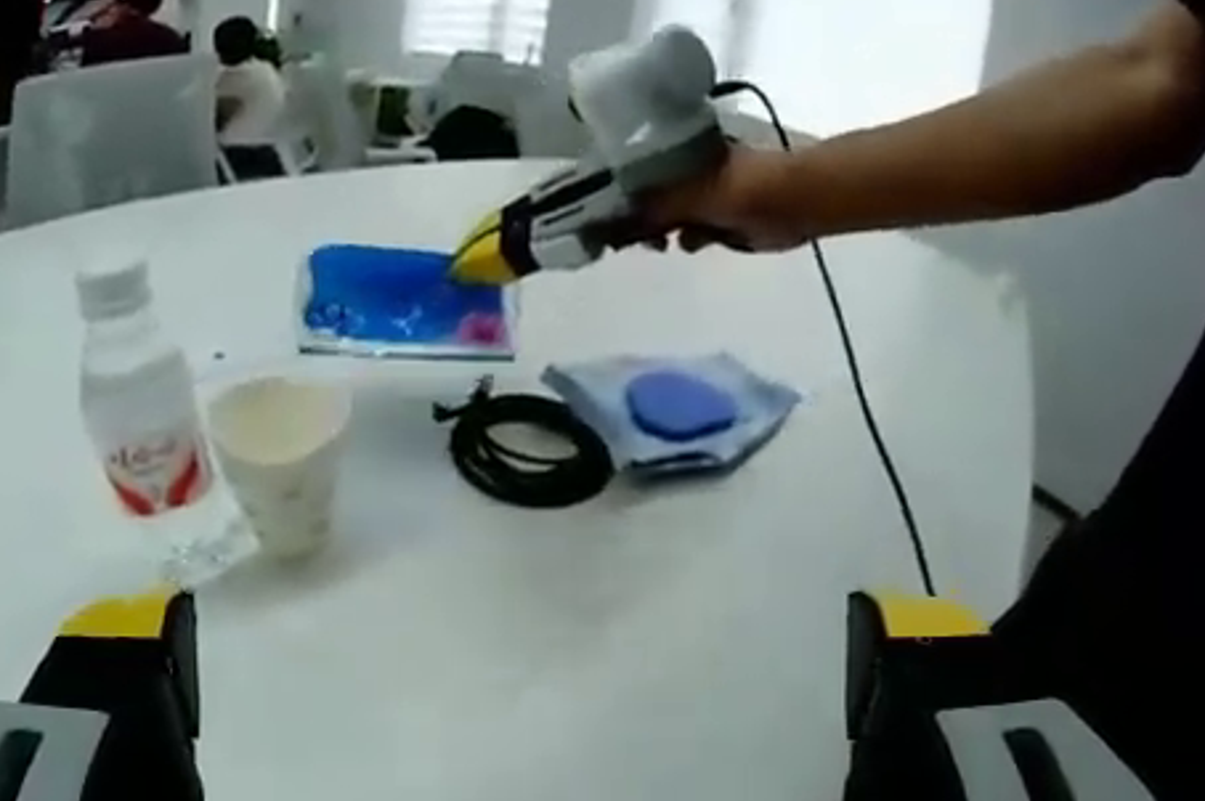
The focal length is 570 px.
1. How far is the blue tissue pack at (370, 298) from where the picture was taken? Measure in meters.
0.361
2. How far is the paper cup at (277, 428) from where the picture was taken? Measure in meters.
0.270
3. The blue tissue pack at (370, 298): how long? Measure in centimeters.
14.3
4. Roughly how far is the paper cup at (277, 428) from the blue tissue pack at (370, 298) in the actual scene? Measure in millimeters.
118
